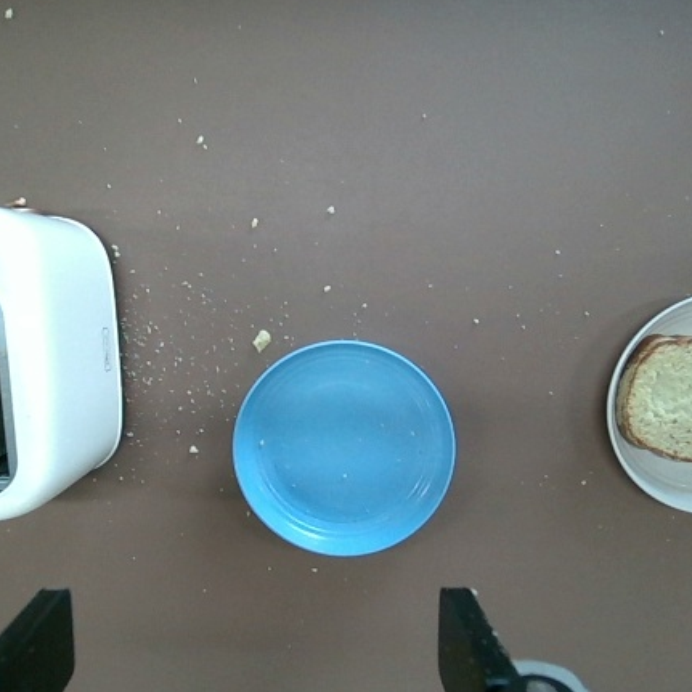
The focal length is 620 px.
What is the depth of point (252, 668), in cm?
61.3
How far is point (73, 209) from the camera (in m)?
0.559
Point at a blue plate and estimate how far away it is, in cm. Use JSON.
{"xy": [344, 427], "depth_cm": 57.1}
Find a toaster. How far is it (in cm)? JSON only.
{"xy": [12, 286], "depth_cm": 41.0}
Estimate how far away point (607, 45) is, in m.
0.523
